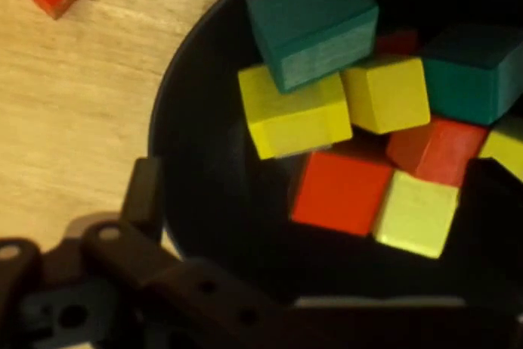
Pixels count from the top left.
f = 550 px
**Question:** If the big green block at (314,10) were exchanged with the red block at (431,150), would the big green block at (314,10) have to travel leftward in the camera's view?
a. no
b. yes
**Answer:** a. no

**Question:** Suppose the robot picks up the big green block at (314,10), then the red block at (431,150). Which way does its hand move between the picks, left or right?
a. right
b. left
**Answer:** a. right

